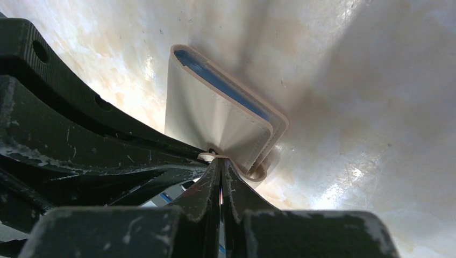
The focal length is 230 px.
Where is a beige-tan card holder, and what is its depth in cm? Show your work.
Pixel: (220, 118)
Endpoints: (167, 82), (267, 154)
Apparent size = sqrt((267 - 167)^2 + (154 - 82)^2) = 123 px
True size: about 7.3 cm
Distance from the camera = focal length * true size / apparent size = 230 * 7.3 / 123 = 13.7 cm
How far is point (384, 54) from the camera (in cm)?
8.0
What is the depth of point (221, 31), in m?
0.117
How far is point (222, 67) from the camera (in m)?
0.129
